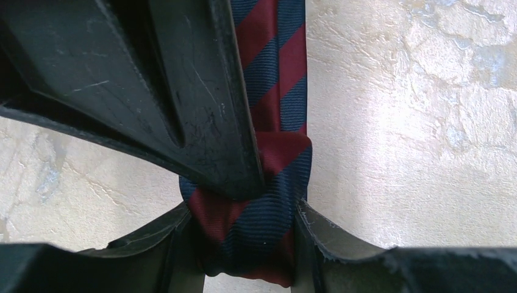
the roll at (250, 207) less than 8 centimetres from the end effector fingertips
Yep.
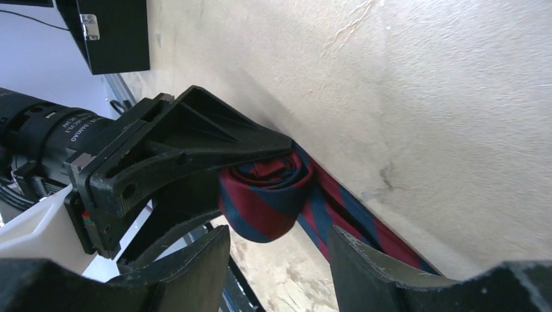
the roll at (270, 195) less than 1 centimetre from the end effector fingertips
Nope.
